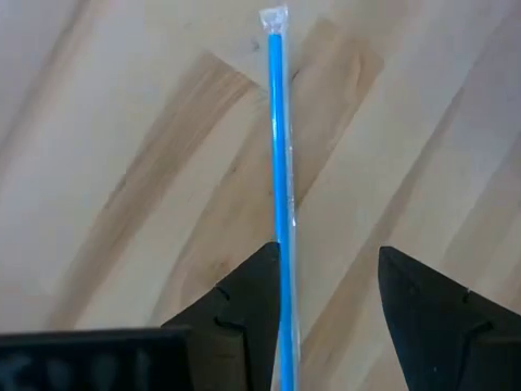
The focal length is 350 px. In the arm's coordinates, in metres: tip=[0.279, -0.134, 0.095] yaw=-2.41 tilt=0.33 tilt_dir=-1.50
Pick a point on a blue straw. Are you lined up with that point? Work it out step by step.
Blue straw: at (276, 142)
Where the gripper would land: (289, 219)
Error right in the picture ≈ -0.007 m
Error up in the picture ≈ 0.041 m
Picture right, in the arm's axes = (cos(yaw), sin(yaw)) = (cos(-2.41), sin(-2.41)) = (-0.744, -0.668)
Picture up, in the arm's axes = (-sin(yaw), cos(yaw)) = (0.668, -0.744)
Move = error right · picture right + error up · picture up = -0.007 · (-0.744, -0.668) + 0.041 · (0.668, -0.744) = (0.033, -0.026) m
New position = tip + move = (0.279, -0.134) + (0.033, -0.026) = (0.312, -0.160) m
Distance to move = √(0.033² + (-0.026)²) = 0.042 m
Lined up (within 0.02 m)? 0.042 ≥ 0.02, so no
